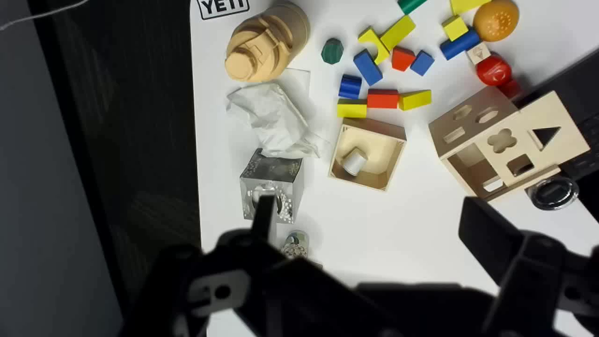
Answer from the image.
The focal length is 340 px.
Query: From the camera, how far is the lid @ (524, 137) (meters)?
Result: About 0.555 meters.
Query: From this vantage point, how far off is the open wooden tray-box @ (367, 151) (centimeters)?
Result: About 76.6 centimeters.
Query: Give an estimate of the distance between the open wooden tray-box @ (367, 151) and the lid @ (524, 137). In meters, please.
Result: About 0.300 meters.
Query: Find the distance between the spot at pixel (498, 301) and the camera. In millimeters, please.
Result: About 79 millimeters.
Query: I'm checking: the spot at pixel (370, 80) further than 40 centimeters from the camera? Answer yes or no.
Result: Yes.
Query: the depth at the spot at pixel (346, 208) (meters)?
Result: About 0.862 meters.
